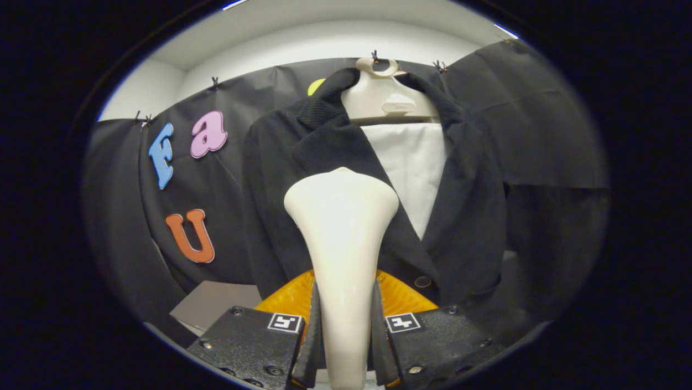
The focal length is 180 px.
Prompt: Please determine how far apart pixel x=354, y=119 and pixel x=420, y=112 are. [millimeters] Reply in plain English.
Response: roughly 89 mm

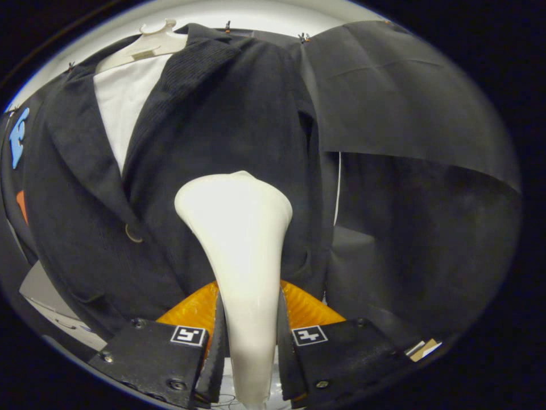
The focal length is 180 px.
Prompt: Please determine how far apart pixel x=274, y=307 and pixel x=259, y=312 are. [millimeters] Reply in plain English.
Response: roughly 11 mm

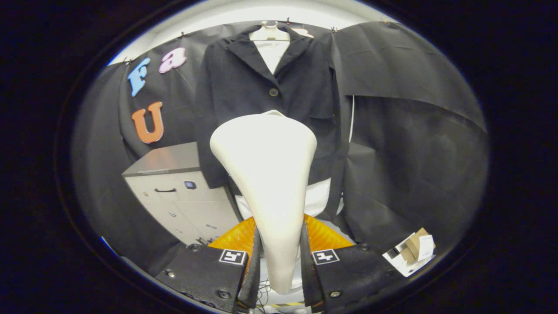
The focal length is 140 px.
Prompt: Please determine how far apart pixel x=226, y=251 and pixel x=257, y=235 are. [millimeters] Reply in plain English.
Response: roughly 35 mm

